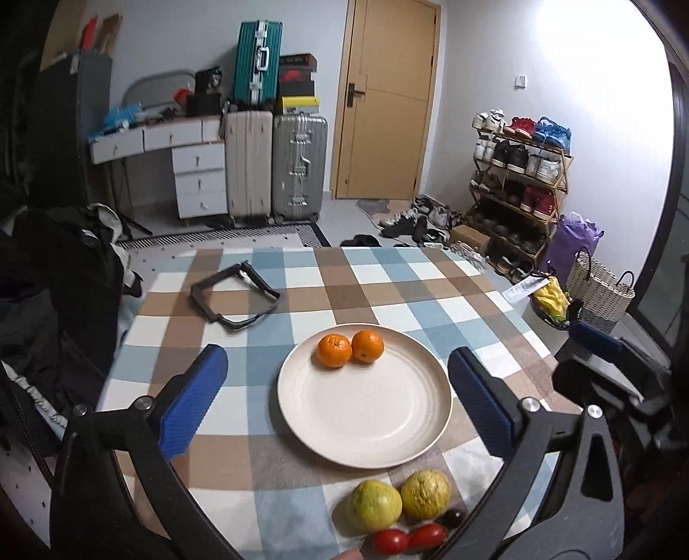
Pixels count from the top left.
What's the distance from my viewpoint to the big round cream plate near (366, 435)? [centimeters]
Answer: 23.7
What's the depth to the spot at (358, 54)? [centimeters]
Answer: 164.0
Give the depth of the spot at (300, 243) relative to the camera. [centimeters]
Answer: 154.9
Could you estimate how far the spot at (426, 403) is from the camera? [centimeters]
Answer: 27.1
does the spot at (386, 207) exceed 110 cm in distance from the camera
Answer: Yes
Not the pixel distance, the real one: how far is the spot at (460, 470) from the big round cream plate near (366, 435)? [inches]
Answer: 4.5
